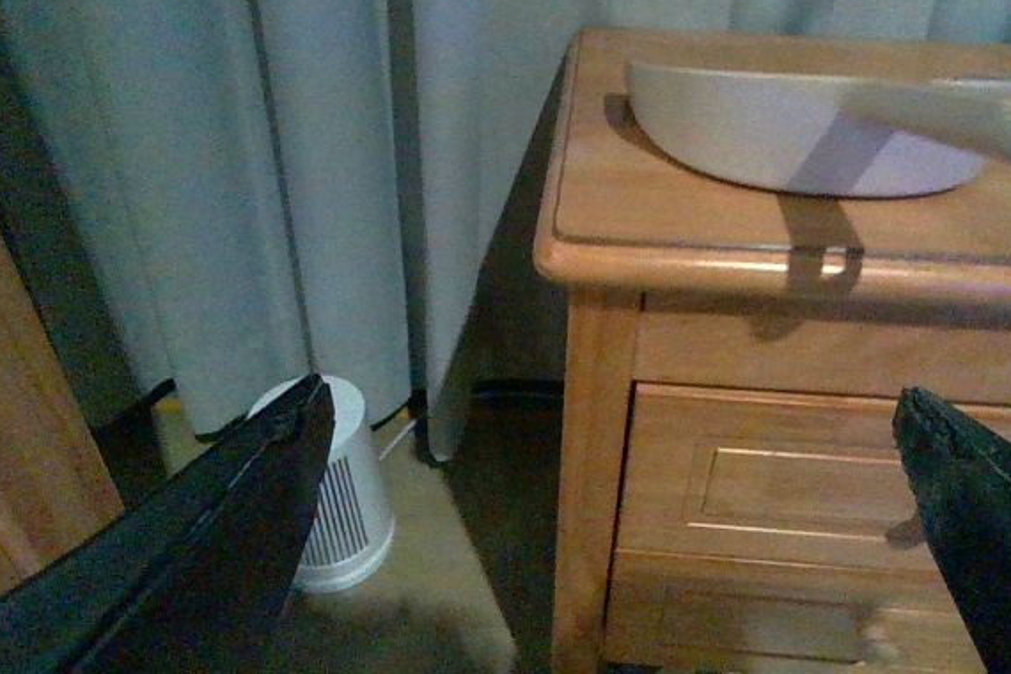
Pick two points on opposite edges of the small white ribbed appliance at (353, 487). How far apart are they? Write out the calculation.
Actual span ≈ 18.8 cm
Opposite edges: (339, 589), (365, 411)
Span in the image = √((365 - 339)² + (589 - 411)²) = 180 px
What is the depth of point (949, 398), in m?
0.356
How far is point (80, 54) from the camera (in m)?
0.617
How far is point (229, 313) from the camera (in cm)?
72.3
